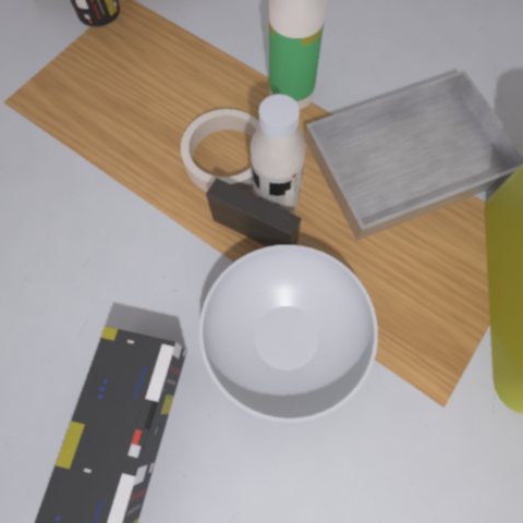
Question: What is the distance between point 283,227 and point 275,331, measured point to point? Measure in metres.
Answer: About 0.099 m

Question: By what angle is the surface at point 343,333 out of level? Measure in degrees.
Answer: About 32 degrees

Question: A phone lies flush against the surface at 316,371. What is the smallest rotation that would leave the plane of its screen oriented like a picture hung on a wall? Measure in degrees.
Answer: About 65 degrees

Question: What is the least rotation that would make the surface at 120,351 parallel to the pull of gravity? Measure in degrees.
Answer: About 90 degrees

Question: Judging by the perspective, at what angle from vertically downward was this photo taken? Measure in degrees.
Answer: About 20 degrees

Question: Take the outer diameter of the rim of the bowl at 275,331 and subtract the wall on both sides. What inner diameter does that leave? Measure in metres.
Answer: About 0.143 m

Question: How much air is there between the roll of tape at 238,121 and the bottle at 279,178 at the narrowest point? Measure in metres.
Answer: About 0.006 m

